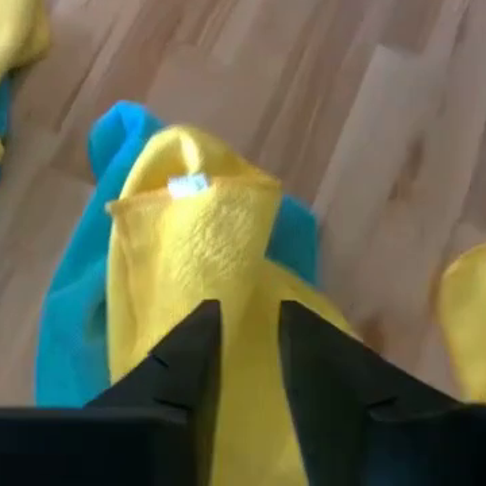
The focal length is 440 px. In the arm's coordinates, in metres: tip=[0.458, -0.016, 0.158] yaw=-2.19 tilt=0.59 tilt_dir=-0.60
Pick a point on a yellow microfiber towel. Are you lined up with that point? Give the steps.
Yellow microfiber towel: at (189, 236)
Going straight down, the gripper lands at: (238, 338)
Gap right in the image ≈ -0.023 m
Gap up in the image ≈ 0.048 m
Image right, in the arm's axes = (cos(yaw), sin(yaw)) = (cos(-2.19), sin(-2.19)) = (-0.580, -0.814)
Image up, in the arm's axes = (-sin(yaw), cos(yaw)) = (0.814, -0.580)
Move = gap right × image right + gap up × image up = -0.023 × (-0.580, -0.814) + 0.048 × (0.814, -0.580) = (0.052, -0.009) m
Target = tip + move = (0.458, -0.016) + (0.052, -0.009) = (0.510, -0.025) m
Distance to move = √(0.052² + (-0.009)²) = 0.053 m
Lined up (within 0.02 m)? 0.053 ≥ 0.02, so no
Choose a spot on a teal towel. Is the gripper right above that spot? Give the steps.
Teal towel: at (72, 373)
Going straight down, the gripper lands at: (238, 338)
Gap right in the image ≈ -0.088 m
Gap up in the image ≈ -0.017 m
Image right, in the arm's axes = (cos(yaw), sin(yaw)) = (cos(-2.19), sin(-2.19)) = (-0.580, -0.814)
Image up, in the arm's axes = (-sin(yaw), cos(yaw)) = (0.814, -0.580)
Move = gap right × image right + gap up × image up = -0.088 × (-0.580, -0.814) + (-0.017) × (0.814, -0.580) = (0.037, 0.081) m
Target = tip + move = (0.458, -0.016) + (0.037, 0.081) = (0.495, 0.065) m
Distance to move = √(0.037² + 0.081²) = 0.089 m
Lined up (within 0.02 m)? 0.089 ≥ 0.02, so no
